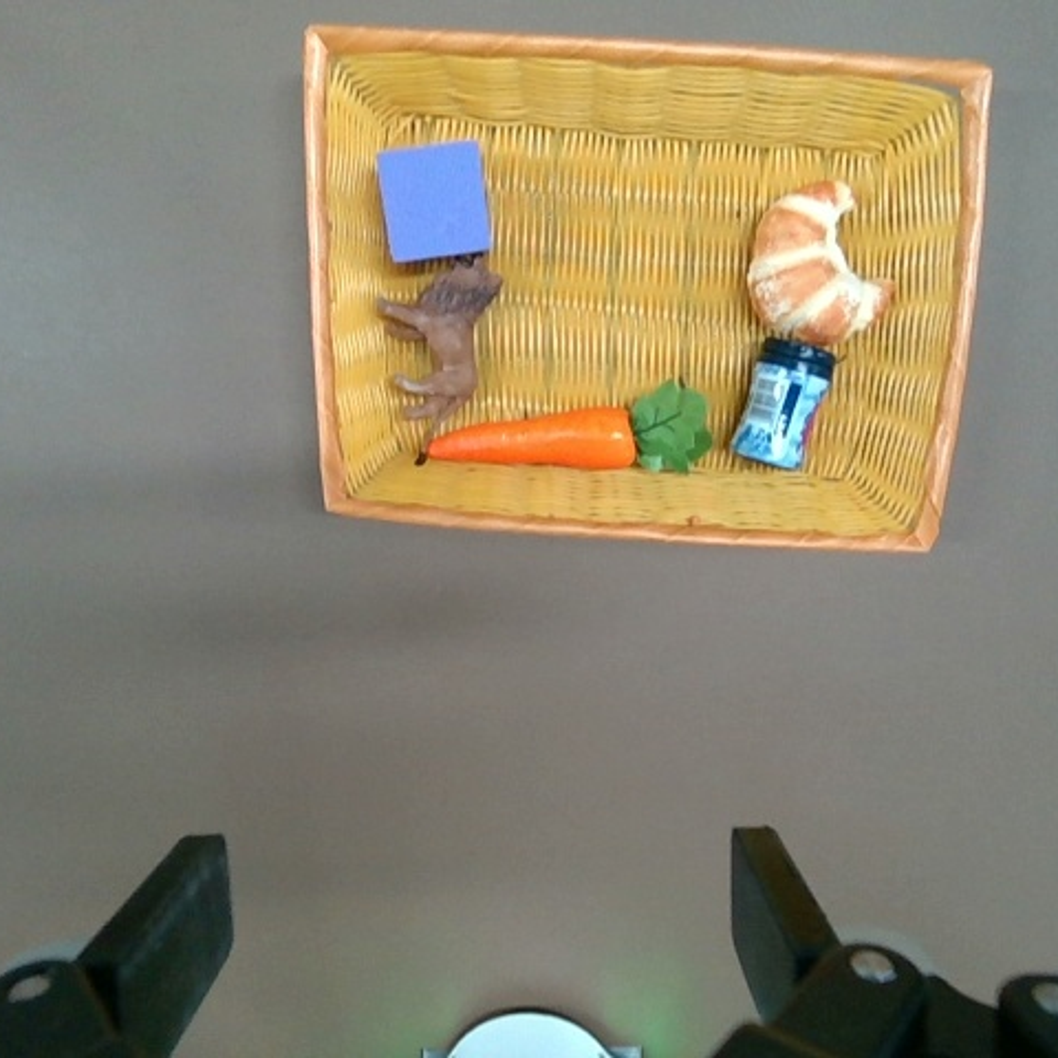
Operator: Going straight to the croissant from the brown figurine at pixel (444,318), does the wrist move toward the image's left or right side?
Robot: Right
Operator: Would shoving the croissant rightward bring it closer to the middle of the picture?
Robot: No
